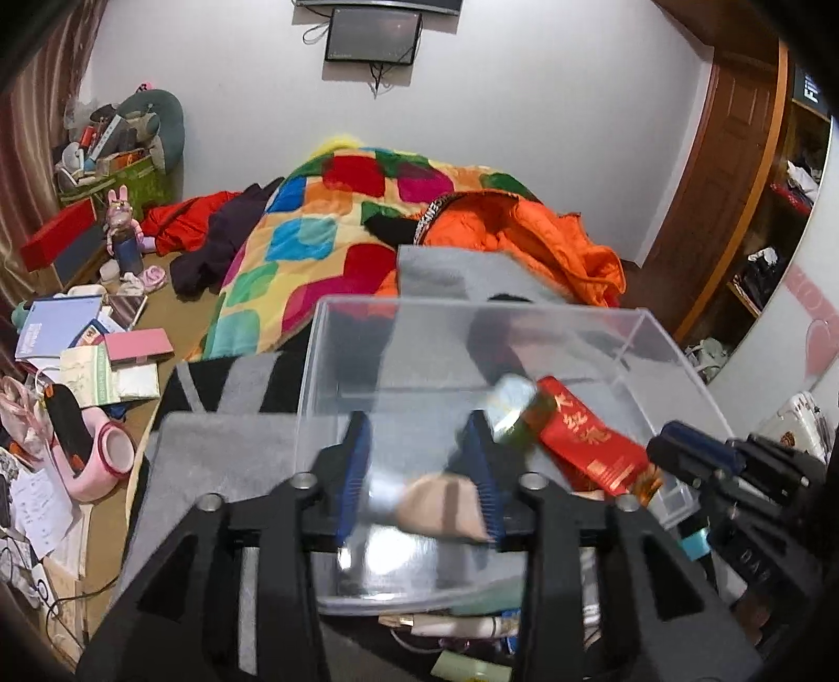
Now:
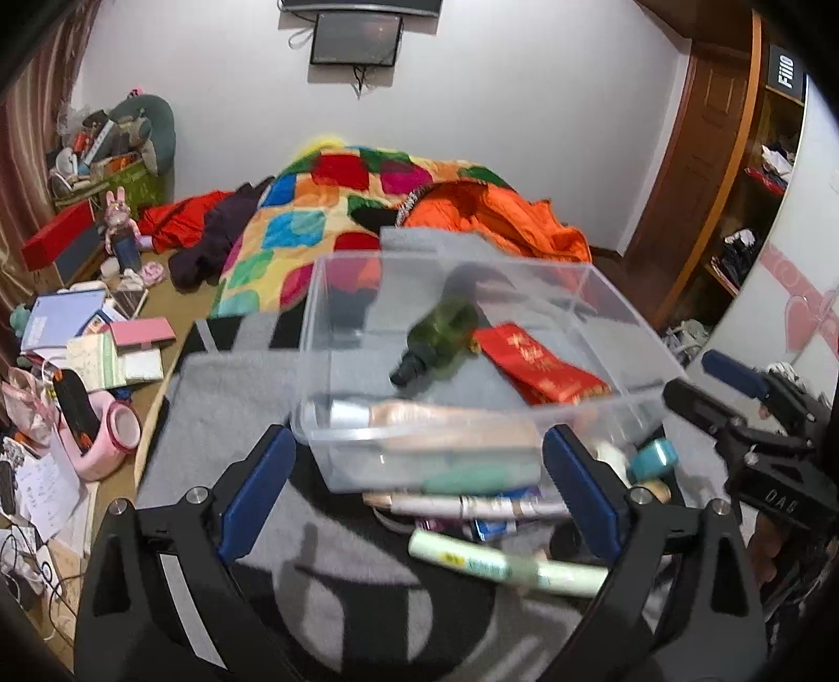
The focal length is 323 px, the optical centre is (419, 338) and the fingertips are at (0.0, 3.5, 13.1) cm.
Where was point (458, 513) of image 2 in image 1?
[489, 635]
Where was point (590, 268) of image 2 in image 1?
[645, 314]
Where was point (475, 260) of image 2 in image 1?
[508, 292]
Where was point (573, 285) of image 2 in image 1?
[624, 332]
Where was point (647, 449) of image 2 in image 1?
[692, 536]
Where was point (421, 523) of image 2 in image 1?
[447, 643]
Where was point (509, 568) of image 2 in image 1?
out of view
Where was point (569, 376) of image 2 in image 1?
[620, 454]
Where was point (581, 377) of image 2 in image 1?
[633, 454]
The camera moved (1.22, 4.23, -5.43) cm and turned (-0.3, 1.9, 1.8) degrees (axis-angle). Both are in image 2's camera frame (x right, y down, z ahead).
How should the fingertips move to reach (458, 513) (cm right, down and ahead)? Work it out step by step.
Match in image 1: (489, 635)
Lens distortion: too large to triangulate
Depth: about 15.8 cm
Right of the camera: about 2.1 cm
Down from the camera: about 9.7 cm
Offset = (right, down, depth) - fingertips = (2.1, 9.7, 15.8) - (0.0, 3.5, 13.1) = (2.1, 6.2, 2.7) cm
If I closed now, would that point be between the fingertips? no
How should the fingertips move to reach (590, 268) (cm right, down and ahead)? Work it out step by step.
Match in image 1: (645, 314)
Lens distortion: too large to triangulate
Depth: about 28.3 cm
Right of the camera: about 16.9 cm
Down from the camera: about -6.9 cm
Offset = (right, down, depth) - fingertips = (16.9, -6.9, 28.3) - (0.0, 3.5, 13.1) = (16.9, -10.4, 15.2) cm
If I closed now, would that point be between the fingertips? no
